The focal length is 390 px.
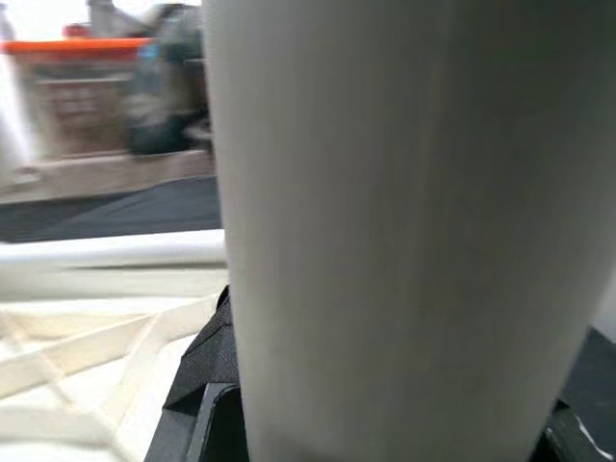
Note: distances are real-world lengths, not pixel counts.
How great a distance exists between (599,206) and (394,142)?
26mm

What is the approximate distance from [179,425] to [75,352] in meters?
0.233

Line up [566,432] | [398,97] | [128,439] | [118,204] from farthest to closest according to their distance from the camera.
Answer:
1. [118,204]
2. [128,439]
3. [566,432]
4. [398,97]

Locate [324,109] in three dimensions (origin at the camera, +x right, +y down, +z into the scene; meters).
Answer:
(0.002, -0.013, 0.042)

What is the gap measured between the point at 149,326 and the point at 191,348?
0.216 m

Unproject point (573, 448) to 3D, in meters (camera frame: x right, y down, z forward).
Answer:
(0.041, 0.034, 0.061)

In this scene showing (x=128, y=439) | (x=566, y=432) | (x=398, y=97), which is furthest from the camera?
(x=128, y=439)

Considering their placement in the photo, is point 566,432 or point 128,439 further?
point 128,439

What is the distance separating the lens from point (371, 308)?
1.96 inches

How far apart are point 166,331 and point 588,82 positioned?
0.278m

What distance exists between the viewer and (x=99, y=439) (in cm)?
20.5

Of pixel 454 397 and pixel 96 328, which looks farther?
pixel 96 328

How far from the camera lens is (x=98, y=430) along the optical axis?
0.205 m

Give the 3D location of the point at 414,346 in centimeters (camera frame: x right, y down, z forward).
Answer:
(1.4, 1.5, 5.1)

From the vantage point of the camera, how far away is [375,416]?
5.8cm

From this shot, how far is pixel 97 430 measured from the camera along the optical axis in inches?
8.08

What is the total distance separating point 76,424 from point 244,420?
19.4 cm

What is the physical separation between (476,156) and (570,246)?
18mm

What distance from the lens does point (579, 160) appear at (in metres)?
0.042

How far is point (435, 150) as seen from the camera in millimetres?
41

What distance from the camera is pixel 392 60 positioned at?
0.127 feet

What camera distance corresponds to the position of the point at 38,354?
0.241 meters

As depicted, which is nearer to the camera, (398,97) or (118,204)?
(398,97)
